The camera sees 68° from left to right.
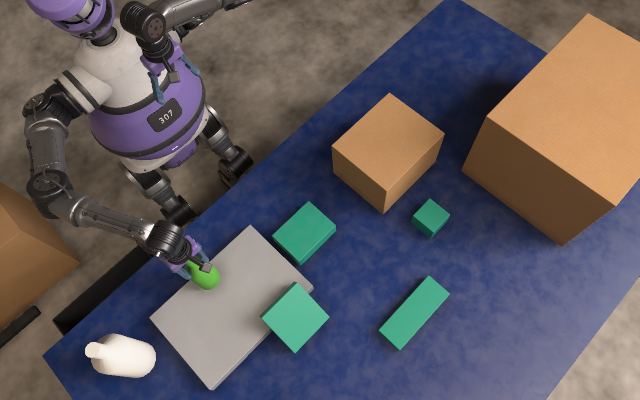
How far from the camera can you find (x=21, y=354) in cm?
225.0

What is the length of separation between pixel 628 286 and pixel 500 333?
1.326 ft

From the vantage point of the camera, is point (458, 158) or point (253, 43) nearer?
point (458, 158)

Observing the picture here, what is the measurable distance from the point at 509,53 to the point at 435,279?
0.902 meters

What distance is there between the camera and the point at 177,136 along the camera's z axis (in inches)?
63.89

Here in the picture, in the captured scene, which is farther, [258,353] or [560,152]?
[258,353]

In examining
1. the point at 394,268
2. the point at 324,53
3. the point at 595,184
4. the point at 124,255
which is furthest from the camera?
the point at 324,53

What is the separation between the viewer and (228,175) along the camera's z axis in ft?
7.409

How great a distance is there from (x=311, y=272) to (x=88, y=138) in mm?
1917

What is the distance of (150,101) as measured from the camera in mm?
1467

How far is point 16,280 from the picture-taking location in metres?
2.151

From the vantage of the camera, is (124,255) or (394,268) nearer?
(394,268)

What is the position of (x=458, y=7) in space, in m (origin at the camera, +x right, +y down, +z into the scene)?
(0.535, -0.744, 1.822)

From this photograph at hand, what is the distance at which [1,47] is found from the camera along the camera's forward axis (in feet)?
9.969

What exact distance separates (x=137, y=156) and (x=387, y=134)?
85.3 centimetres

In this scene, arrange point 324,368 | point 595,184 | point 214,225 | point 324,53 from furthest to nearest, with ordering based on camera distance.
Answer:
point 324,53
point 214,225
point 324,368
point 595,184

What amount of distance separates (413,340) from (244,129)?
170.3cm

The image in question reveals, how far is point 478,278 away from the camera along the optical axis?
1.402 m

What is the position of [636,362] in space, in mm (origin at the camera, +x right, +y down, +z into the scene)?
(1390, 714, 2071)

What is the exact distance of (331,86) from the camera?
275.8cm

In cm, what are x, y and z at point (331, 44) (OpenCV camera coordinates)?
(7.0, -95.0, 288.2)

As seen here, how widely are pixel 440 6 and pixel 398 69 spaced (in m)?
0.345

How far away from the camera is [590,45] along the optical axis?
132.3cm
